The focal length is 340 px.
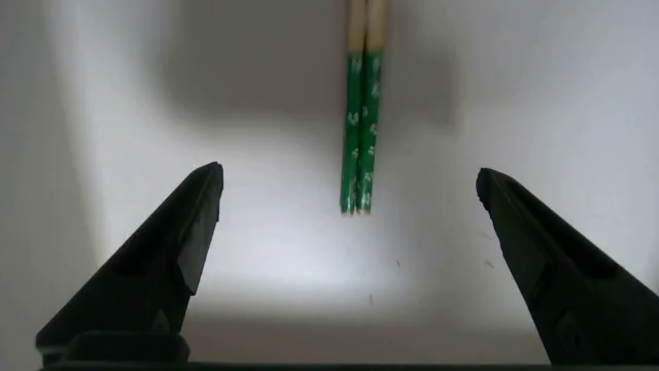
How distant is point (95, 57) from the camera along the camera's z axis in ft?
0.454

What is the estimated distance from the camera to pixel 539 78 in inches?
5.95

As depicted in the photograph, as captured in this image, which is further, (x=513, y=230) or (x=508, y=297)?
(x=508, y=297)

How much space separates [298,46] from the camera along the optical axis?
142 mm

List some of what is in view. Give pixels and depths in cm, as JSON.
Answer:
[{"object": "drawer", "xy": [535, 83], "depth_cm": 15.2}]

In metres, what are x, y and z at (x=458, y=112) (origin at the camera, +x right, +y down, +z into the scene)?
(0.060, -0.033, 0.155)

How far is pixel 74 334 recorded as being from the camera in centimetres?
6.1

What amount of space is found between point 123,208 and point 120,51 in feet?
0.246

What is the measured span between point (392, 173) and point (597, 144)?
3.98 inches

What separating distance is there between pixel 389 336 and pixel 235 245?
108 mm

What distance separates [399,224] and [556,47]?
0.107 meters

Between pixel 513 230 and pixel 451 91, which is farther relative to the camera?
pixel 451 91

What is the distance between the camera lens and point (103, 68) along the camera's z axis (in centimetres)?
14.0

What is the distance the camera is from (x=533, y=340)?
8.09 inches

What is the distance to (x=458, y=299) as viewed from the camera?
19.3cm

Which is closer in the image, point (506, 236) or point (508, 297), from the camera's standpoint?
point (506, 236)

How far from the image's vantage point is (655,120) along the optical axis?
15.9 cm

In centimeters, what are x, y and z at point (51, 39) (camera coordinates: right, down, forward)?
(-10.8, -5.6, 13.0)
